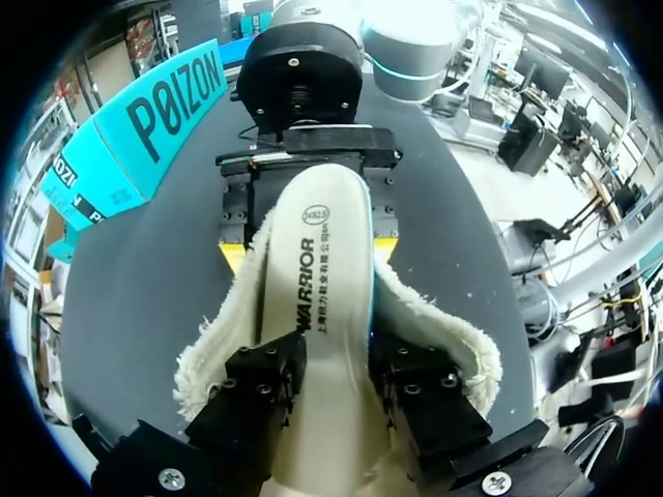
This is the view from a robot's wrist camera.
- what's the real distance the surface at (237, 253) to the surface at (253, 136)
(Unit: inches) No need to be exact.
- About 8in, straight-line.
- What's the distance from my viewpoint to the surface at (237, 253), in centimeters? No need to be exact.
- Estimated at 13cm.
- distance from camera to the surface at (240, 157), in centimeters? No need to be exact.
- That's 14cm.
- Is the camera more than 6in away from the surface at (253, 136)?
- Yep
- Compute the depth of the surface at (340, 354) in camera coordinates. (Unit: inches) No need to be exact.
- About 4in.
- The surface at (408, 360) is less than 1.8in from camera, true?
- Nope
